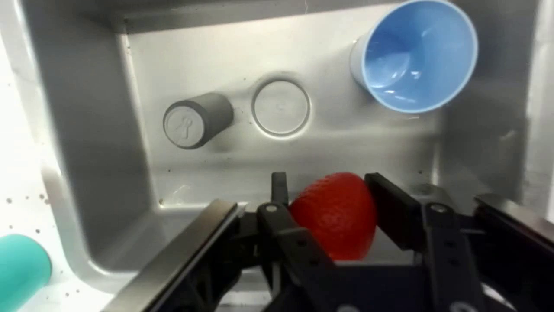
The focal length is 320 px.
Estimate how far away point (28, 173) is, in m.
0.18
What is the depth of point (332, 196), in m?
0.15
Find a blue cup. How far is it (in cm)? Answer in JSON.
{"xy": [415, 60], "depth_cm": 19.5}
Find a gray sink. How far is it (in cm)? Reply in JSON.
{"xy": [99, 130], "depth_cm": 19.9}
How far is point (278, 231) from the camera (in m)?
0.10
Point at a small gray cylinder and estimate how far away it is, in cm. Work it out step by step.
Position in the image: (199, 121)
Edges: (192, 98), (205, 143)
Apparent size = sqrt((205 - 192)**2 + (143 - 98)**2) = 47 px
Actual size ~ 2.6 cm
Distance = focal length * actual size / apparent size = 320 * 2.6 / 47 = 17.7 cm
